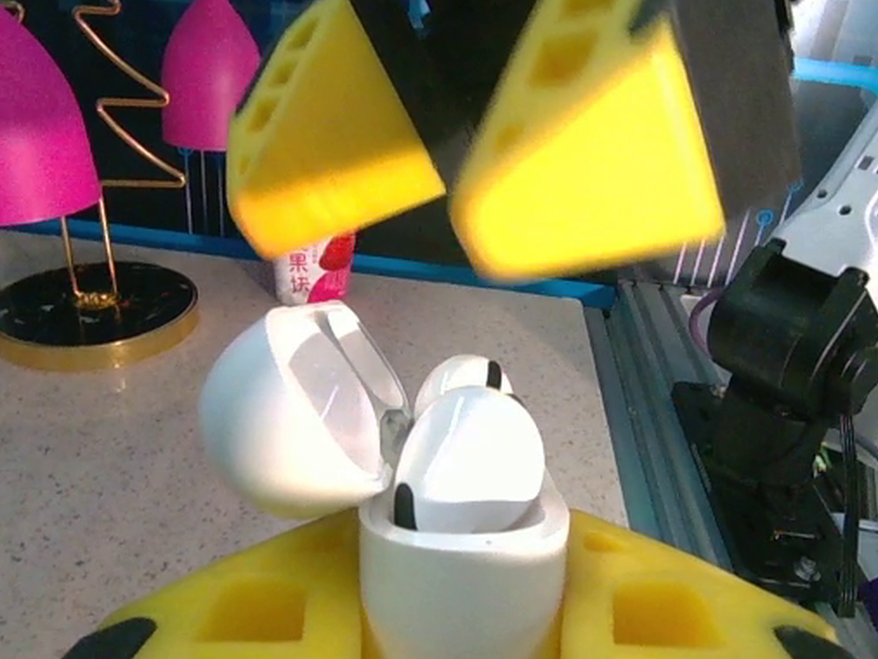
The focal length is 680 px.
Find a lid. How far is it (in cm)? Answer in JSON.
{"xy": [287, 410], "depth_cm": 5.9}
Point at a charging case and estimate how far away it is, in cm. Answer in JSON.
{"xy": [458, 592], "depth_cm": 5.9}
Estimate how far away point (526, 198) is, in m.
0.095
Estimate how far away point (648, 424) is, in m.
0.507
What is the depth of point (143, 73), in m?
0.682
